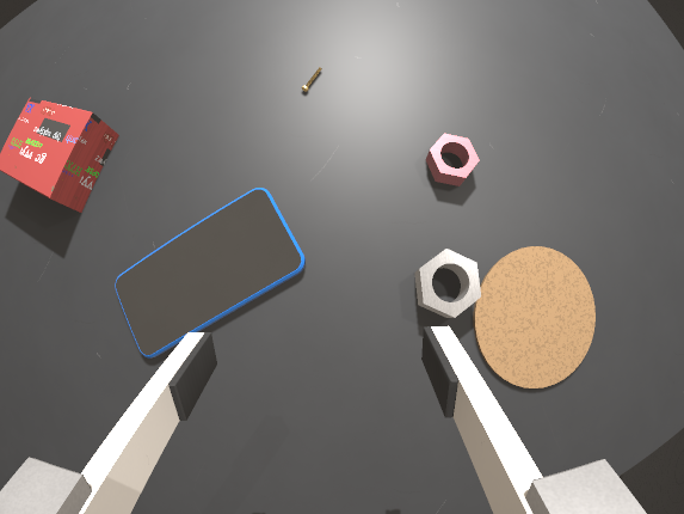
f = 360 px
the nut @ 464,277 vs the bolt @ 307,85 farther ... the bolt
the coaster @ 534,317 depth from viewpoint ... 23.0 cm
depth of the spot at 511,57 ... 27.4 cm
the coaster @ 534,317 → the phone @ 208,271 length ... 23.2 cm
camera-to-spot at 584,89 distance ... 26.7 cm
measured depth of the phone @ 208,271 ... 24.1 cm
